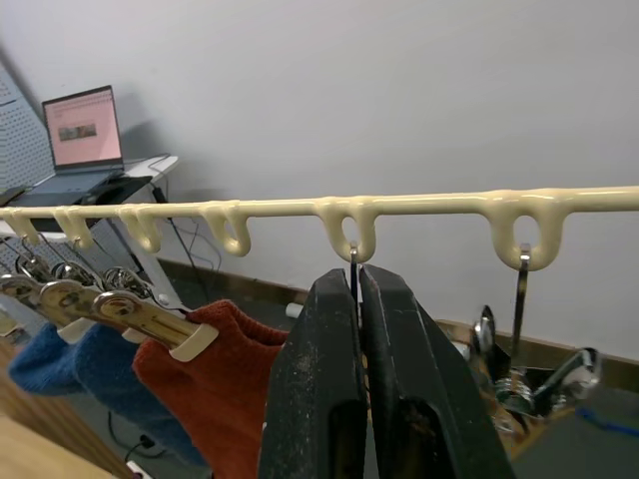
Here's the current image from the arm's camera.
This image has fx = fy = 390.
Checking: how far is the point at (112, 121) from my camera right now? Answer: About 1.112m.
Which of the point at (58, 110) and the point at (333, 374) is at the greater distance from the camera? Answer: The point at (58, 110).
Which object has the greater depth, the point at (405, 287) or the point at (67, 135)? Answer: The point at (67, 135).
